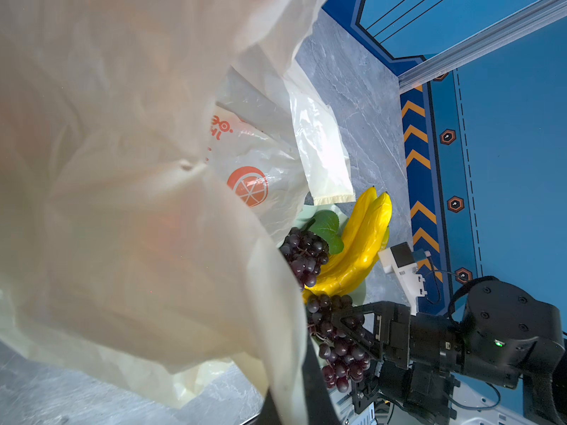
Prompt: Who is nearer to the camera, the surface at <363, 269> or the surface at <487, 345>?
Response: the surface at <487, 345>

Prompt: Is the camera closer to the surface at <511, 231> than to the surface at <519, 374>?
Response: no

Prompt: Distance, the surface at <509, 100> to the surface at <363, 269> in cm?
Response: approximately 63.3 cm

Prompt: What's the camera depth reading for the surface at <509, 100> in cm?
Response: approximately 58.9 cm

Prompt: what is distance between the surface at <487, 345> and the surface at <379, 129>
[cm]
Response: approximately 54.2 cm

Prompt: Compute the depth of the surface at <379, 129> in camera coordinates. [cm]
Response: approximately 64.1 cm

